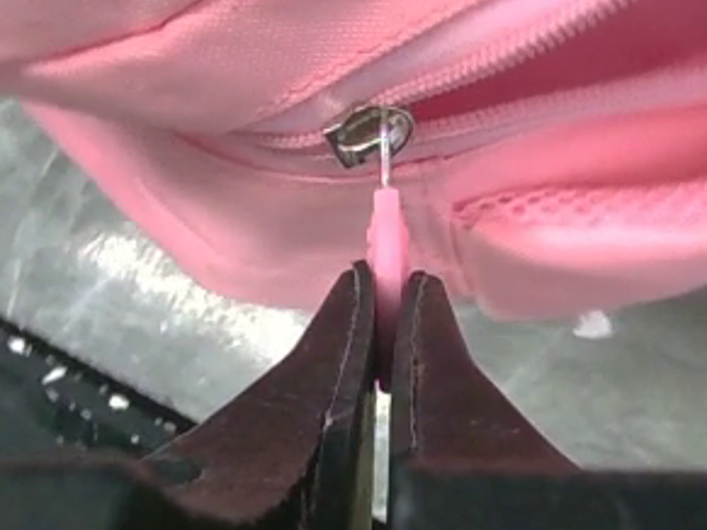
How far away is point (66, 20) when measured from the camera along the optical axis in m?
0.13

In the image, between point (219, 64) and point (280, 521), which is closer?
point (280, 521)

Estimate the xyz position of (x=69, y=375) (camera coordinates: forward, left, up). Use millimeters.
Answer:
(296, 84, -32)

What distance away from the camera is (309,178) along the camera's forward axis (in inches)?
6.20

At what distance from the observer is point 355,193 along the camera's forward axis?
15.9 centimetres

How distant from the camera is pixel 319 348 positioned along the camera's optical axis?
110 mm

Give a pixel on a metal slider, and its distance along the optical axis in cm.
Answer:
[363, 132], 13.6 cm

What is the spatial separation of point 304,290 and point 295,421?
0.09 metres

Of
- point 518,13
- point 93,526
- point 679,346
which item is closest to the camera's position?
point 93,526

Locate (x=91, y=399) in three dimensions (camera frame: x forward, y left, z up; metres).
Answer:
(0.294, 0.077, -0.039)

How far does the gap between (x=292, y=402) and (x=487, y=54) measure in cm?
5.5

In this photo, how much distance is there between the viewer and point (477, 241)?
0.15 meters

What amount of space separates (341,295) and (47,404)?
0.19m

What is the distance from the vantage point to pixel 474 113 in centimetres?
13.7

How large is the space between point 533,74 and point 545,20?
0.01 meters

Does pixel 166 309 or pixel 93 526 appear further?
pixel 166 309

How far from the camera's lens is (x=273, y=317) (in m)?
0.28

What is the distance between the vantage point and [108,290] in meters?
0.29
